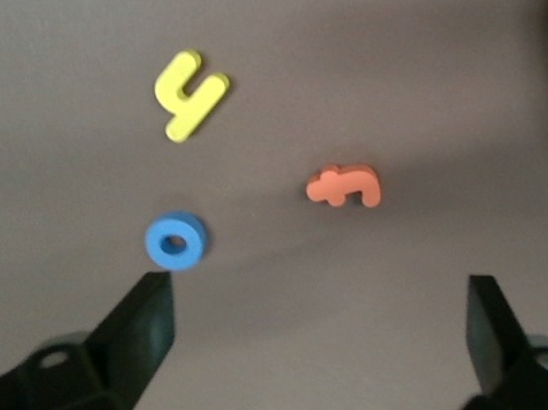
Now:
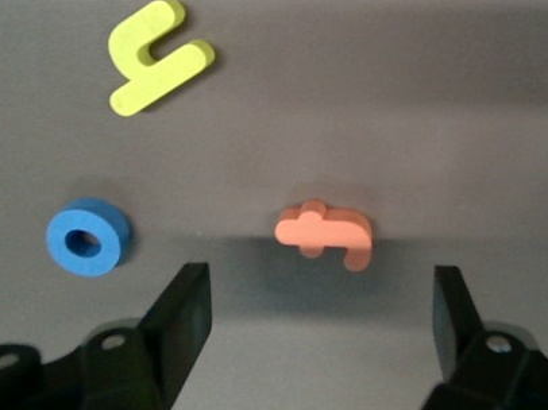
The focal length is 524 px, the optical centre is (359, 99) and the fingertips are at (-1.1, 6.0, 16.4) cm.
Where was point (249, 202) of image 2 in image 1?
[283, 180]
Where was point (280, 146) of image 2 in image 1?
[293, 132]
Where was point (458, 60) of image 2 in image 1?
[397, 34]
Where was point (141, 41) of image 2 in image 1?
[176, 84]
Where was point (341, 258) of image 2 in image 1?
[360, 199]
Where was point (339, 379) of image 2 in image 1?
[387, 294]
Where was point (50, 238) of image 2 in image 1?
[149, 247]
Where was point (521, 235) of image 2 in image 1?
[486, 147]
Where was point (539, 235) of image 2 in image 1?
[498, 143]
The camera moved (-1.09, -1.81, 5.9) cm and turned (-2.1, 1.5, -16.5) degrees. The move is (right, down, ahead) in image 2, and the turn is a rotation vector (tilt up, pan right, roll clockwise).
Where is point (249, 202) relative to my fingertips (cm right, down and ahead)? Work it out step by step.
In image 1: (283, 180)
Lens distortion: small
Without the rotation = (283, 180) rotated by (2.1, -1.5, 16.5) degrees = (252, 134)
Disparity in y = 134 - 202 = -68 px
Pixels from centre = 134 - 99 = 35 px
Depth = (focal length * move down - pixels from centre * move ahead) / disparity = (524 * (-1.81) - 35 * 5.9) / (-68) = (-948.44 - 206.5) / (-68) = -1154.94 / (-68) = 17.0 cm
Right of the camera = (x - centre x) * depth / focal length = (249 - 359) * 17.0 / 524 = -3.6 cm
Down from the camera = (y - centre y) * depth / focal length = (202 - 99) * 17.0 / 524 = 3.3 cm
Offset = (right, down, depth) - fingertips = (-3.6, 3.3, 17.0) - (-1.1, 6.0, 16.4) = (-2.5, -2.7, 0.6) cm
Between the fingers? no
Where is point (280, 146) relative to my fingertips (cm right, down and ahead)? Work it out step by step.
In image 1: (293, 132)
Lens distortion: small
Without the rotation = (293, 132) rotated by (2.1, -1.5, 16.5) degrees = (275, 91)
Disparity in y = 91 - 146 = -55 px
Pixels from centre = 91 - 99 = -8 px
Depth = (focal length * move down - pixels from centre * move ahead) / disparity = (524 * (-1.81) - (-8) * 5.9) / (-55) = (-948.44 - (-47.2)) / (-55) = -901.24 / (-55) = 16.4 cm
Right of the camera = (x - centre x) * depth / focal length = (280 - 359) * 16.4 / 524 = -2.5 cm
Down from the camera = (y - centre y) * depth / focal length = (146 - 99) * 16.4 / 524 = 1.5 cm
Offset = (right, down, depth) - fingertips = (-2.5, 1.5, 16.4) - (-1.1, 6.0, 16.4) = (-1.4, -4.5, 0.0) cm
Between the fingers? no
